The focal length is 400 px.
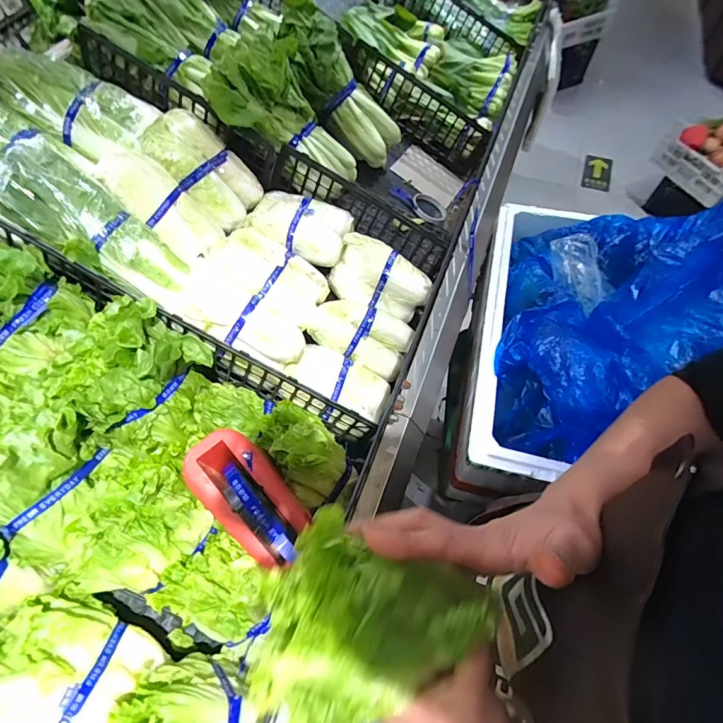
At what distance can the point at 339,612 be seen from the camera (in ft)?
0.668

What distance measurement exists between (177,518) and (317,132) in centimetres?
67.7

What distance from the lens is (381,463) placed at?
0.615 m

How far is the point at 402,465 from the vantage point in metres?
0.695

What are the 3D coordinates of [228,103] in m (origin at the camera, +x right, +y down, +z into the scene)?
(-0.200, -0.390, 0.609)

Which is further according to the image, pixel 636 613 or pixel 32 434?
pixel 32 434

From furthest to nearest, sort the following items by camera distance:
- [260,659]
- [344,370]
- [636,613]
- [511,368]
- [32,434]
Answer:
[511,368], [344,370], [32,434], [260,659], [636,613]

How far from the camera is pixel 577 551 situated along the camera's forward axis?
217 millimetres

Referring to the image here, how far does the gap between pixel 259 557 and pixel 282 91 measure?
68.7 cm

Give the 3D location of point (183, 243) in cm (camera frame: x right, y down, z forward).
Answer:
(-27.1, -17.9, 61.4)

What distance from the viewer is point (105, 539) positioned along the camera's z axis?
397 millimetres

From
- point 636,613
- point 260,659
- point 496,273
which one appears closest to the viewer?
point 636,613

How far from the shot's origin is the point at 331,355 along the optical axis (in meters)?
0.651

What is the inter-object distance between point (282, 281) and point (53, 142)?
37.6 centimetres

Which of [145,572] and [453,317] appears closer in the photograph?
[145,572]

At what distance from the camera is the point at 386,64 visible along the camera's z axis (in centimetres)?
90.2

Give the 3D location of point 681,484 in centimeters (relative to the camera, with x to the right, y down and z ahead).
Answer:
(18.1, 6.9, 22.8)

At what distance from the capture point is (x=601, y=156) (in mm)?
2286

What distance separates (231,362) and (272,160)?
39.3 centimetres

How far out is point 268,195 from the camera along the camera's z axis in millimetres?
731

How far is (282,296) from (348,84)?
487 mm

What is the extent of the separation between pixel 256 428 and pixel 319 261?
33.5 cm

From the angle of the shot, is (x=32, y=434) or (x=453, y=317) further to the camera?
(x=453, y=317)
